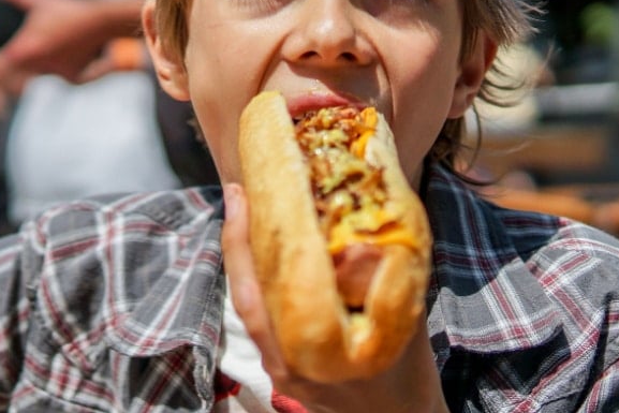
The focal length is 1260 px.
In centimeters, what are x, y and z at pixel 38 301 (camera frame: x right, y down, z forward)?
(-41, 14, 186)

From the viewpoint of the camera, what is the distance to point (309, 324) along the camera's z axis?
1103 millimetres

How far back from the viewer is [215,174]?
2621mm

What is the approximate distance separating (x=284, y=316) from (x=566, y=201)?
4.27m

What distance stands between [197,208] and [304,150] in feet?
2.14

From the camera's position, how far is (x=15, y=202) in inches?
158

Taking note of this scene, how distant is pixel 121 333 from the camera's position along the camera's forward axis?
1.74 metres

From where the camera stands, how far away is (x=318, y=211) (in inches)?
48.7

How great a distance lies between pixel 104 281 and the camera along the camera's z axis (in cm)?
186

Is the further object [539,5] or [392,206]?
[539,5]

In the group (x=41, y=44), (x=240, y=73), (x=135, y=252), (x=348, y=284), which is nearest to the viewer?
(x=348, y=284)

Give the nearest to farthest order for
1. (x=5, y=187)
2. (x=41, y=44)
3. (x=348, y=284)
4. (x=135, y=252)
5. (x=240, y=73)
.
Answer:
(x=348, y=284), (x=240, y=73), (x=135, y=252), (x=41, y=44), (x=5, y=187)

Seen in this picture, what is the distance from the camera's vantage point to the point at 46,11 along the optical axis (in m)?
3.66

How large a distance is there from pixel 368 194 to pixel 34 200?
2.75 meters

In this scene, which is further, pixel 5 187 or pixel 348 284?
pixel 5 187

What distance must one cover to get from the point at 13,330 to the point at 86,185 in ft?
5.93

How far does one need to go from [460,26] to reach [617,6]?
12.5 m

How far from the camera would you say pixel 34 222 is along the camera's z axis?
6.46 feet

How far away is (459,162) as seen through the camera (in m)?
2.18

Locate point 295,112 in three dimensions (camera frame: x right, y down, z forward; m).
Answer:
(-0.02, -0.11, 1.52)

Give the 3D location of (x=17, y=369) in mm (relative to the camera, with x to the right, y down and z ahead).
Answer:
(-444, 248, 1887)

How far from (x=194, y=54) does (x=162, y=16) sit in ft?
0.70
